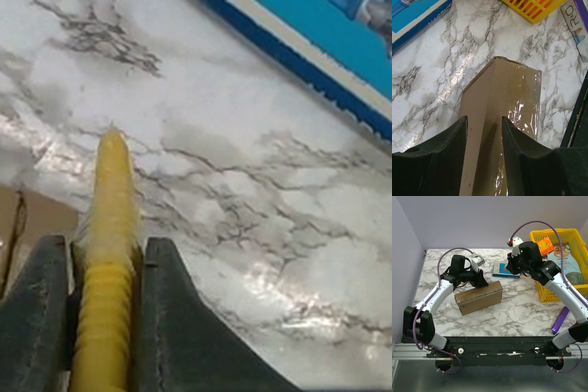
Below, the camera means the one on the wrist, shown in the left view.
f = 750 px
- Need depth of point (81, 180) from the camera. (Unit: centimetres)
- 45.4cm
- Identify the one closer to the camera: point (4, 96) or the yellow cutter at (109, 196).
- The yellow cutter at (109, 196)
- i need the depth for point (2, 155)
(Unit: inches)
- 17.8in
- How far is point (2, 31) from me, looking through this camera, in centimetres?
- 46.0cm
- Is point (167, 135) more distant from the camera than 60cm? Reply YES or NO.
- NO
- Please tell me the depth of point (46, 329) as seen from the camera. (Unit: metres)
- 0.107m
